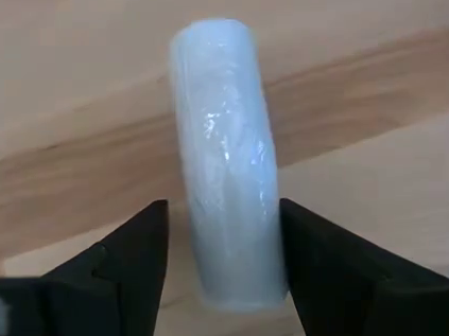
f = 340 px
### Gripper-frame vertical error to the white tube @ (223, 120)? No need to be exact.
up 3 centimeters

